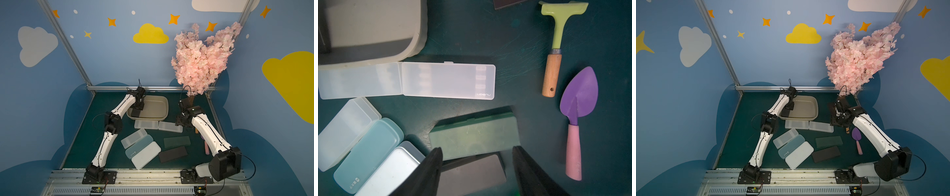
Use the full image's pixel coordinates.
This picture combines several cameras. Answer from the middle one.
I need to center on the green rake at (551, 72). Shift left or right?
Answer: Hmm, right.
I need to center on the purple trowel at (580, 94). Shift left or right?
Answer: Hmm, right.
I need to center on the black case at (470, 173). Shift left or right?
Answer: Hmm, left.
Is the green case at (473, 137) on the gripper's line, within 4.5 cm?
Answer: no
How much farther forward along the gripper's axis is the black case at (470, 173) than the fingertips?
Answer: 9.0 cm in the pointing direction.
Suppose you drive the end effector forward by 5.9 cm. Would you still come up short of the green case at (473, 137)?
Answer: yes
